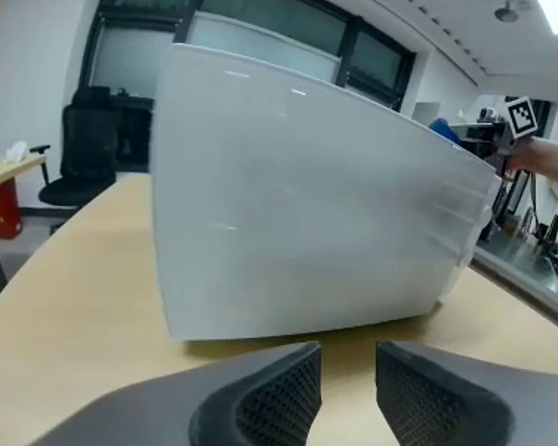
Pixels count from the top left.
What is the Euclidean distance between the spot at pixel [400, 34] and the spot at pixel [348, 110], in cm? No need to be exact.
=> Around 320cm.
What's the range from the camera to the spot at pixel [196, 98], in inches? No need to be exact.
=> Around 5in.
